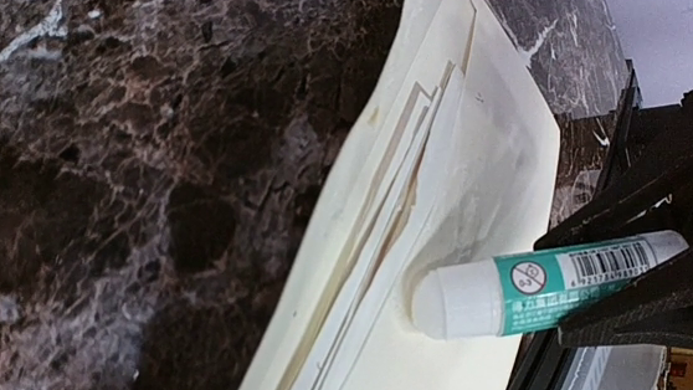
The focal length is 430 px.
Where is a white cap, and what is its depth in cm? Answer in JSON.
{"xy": [458, 298], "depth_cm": 10.9}
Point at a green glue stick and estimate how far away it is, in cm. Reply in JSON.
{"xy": [511, 294], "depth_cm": 10.5}
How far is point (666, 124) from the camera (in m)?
0.32
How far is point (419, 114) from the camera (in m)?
0.13
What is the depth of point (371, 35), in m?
0.12
